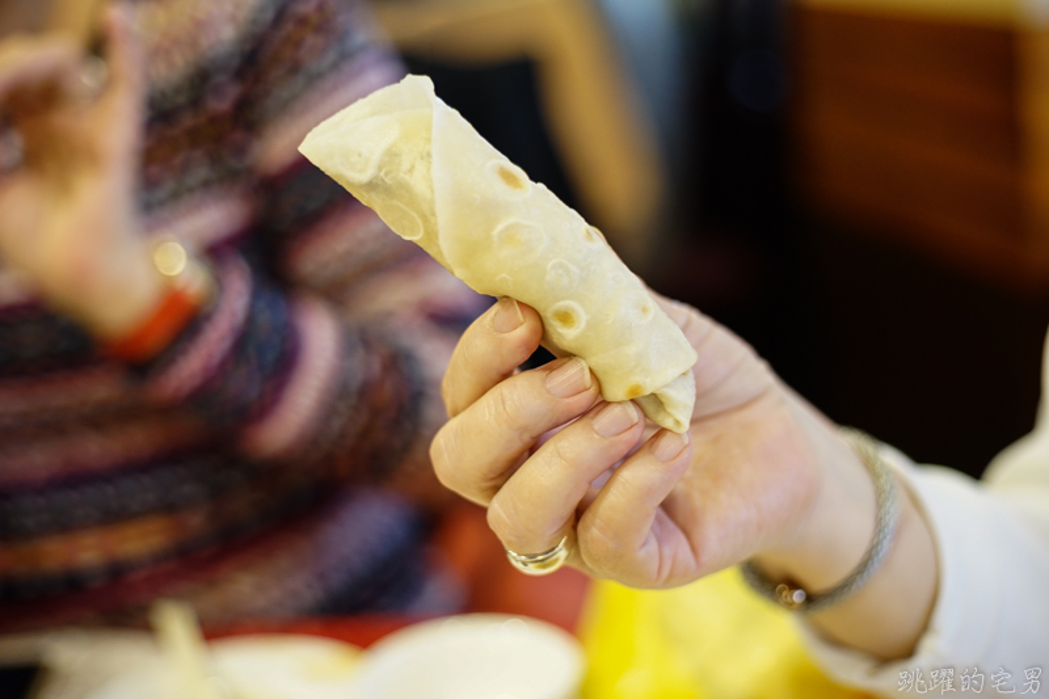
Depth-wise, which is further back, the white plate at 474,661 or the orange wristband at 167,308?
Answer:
orange wristband
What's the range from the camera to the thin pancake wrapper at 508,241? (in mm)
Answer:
358
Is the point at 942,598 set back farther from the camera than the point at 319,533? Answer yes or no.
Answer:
no
